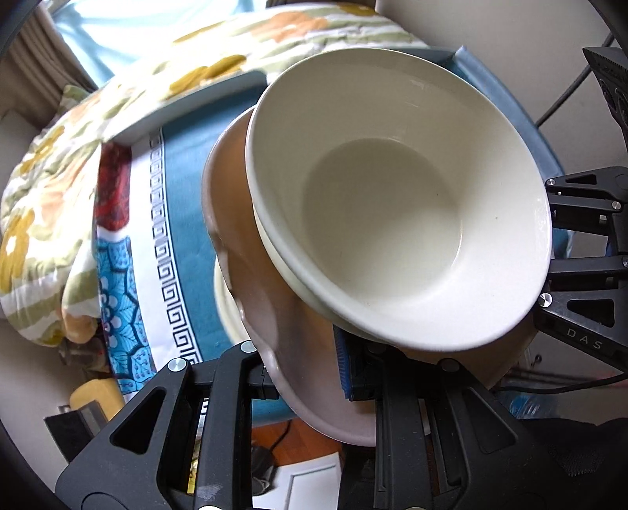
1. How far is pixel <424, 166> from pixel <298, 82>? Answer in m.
0.068
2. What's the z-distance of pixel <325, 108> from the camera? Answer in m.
0.089
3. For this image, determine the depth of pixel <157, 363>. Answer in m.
0.192
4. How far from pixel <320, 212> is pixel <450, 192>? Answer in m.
0.063
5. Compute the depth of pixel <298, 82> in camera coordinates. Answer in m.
0.075
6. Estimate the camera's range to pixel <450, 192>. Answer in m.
0.099
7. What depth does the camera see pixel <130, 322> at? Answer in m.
0.204
